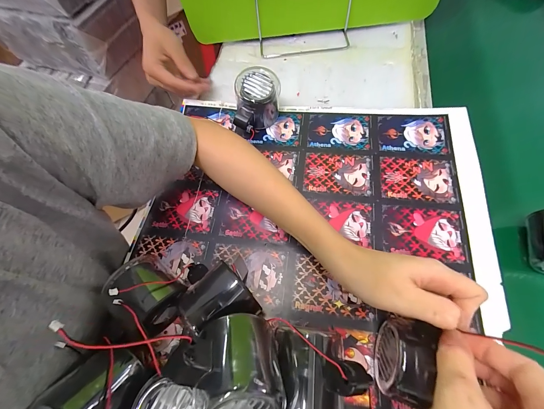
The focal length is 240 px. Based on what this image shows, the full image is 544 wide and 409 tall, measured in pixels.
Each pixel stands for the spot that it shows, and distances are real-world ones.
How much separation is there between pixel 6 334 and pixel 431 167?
0.399 m

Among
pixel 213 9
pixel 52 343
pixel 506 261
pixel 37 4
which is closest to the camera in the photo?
pixel 52 343

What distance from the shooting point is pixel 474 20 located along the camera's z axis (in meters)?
0.575

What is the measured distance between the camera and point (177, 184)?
1.012 ft

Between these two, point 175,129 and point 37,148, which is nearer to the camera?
point 37,148

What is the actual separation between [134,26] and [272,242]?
1200 mm

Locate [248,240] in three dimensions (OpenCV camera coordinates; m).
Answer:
(-0.027, 0.041, 0.274)

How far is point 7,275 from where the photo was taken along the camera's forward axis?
0.146 metres

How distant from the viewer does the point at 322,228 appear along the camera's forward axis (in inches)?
8.60

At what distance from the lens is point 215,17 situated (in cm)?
34.1

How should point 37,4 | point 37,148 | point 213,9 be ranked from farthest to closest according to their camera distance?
point 37,4 > point 213,9 > point 37,148

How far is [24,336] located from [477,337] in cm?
29.7

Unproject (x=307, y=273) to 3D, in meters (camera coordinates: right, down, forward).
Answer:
(0.038, 0.073, 0.254)

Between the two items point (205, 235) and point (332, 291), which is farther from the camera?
point (205, 235)

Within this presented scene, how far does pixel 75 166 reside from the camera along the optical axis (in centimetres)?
17.8

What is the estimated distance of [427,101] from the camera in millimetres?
341

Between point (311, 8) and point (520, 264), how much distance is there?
463 millimetres

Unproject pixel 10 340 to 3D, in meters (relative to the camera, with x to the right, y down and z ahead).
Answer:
(-0.164, 0.085, 0.150)

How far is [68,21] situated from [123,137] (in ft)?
3.268

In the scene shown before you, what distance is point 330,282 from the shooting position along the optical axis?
24.7cm

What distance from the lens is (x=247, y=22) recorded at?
35.8 centimetres

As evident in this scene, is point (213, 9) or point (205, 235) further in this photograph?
point (213, 9)

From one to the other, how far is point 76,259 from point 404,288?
0.259 m
